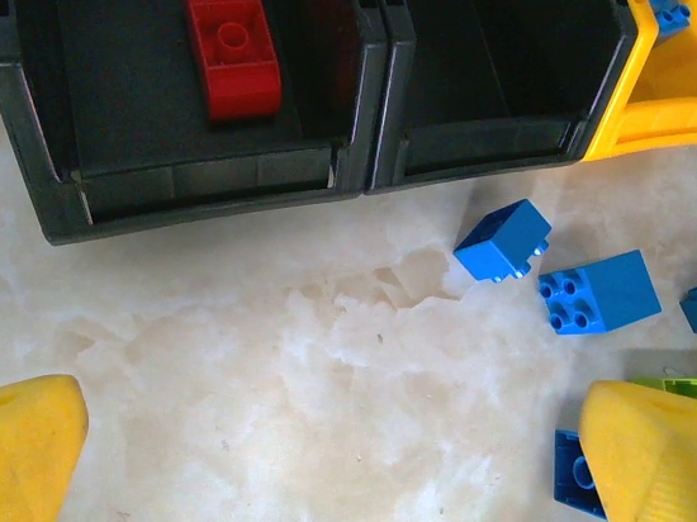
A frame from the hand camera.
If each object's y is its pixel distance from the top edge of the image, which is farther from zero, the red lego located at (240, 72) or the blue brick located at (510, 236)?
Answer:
the blue brick
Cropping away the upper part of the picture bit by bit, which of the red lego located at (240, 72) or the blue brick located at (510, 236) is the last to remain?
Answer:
the blue brick
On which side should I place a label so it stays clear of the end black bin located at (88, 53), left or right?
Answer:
right
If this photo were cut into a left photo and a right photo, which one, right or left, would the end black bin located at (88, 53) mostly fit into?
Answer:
left
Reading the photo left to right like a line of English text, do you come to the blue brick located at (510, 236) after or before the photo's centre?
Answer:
after
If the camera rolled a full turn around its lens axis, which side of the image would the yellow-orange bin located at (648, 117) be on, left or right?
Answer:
right
